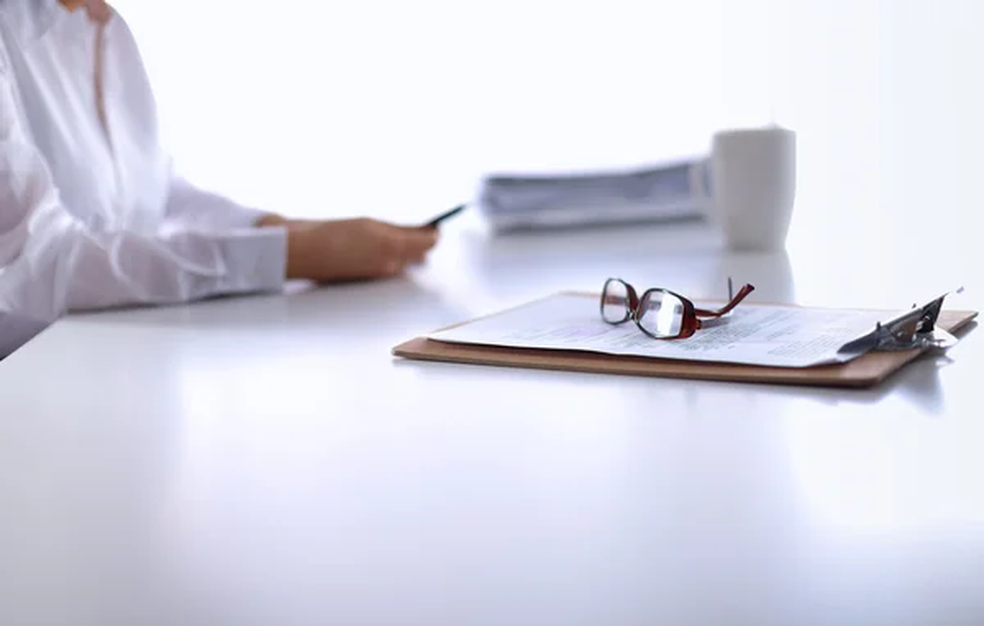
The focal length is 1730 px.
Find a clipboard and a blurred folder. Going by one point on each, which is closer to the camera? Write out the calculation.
Clipboard: at (678, 367), depth ≈ 98.9 cm
Blurred folder: at (589, 197), depth ≈ 204.6 cm
Depths: 98.9 < 204.6
Answer: clipboard
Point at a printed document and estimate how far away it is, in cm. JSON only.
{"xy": [706, 343], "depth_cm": 103.9}
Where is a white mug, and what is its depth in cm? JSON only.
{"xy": [750, 185], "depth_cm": 161.1}
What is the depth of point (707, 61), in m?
2.351
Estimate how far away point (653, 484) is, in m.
0.803
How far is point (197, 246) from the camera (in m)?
1.472
